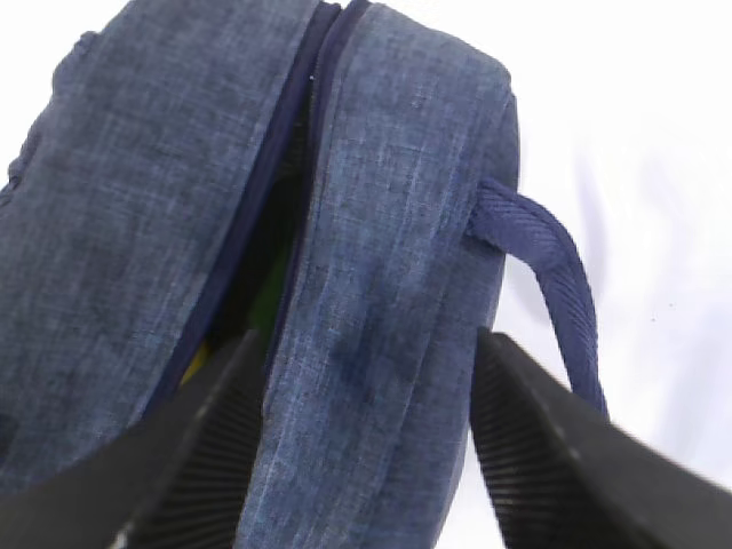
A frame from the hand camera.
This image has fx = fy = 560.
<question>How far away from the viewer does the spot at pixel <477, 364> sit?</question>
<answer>The depth is 11.4cm.</answer>
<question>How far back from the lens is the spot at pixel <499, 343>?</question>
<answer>11.0cm.</answer>
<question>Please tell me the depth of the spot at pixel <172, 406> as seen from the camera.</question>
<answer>Approximately 8.8cm.</answer>
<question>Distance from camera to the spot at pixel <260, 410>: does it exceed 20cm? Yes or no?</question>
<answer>no</answer>
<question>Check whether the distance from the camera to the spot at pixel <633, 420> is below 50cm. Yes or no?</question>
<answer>yes</answer>
